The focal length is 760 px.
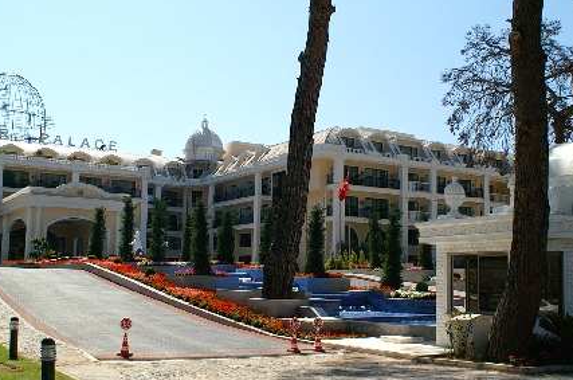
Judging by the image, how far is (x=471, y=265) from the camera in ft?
62.2

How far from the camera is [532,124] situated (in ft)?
51.3

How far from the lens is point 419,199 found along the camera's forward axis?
61.5m

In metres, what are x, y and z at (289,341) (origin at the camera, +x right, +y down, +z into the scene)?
(0.08, 4.17, 20.74)

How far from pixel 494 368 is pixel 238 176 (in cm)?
5143

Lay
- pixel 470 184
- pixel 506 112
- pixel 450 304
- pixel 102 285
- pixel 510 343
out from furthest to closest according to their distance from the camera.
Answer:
pixel 470 184 > pixel 102 285 > pixel 506 112 > pixel 450 304 > pixel 510 343

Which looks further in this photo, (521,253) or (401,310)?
(401,310)

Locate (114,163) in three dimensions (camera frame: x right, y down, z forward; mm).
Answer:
(-15463, -2410, 69087)

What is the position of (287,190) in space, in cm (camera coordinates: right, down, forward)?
(5, 0, 2511)

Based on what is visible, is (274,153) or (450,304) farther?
(274,153)

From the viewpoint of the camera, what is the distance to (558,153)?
1951 centimetres

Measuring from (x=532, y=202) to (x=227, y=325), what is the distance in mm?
11267

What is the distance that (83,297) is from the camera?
2844 centimetres

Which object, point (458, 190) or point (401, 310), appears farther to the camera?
point (401, 310)

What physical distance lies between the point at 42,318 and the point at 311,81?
37.1 feet

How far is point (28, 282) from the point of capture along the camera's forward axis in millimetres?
31875

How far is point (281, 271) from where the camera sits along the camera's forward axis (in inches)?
988

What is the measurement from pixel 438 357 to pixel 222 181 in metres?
53.6

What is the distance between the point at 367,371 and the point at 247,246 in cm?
5117

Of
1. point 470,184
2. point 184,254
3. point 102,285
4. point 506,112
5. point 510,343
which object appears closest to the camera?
point 510,343

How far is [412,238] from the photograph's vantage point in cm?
6080

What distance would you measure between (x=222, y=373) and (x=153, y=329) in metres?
7.81

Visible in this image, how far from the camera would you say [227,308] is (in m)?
24.9
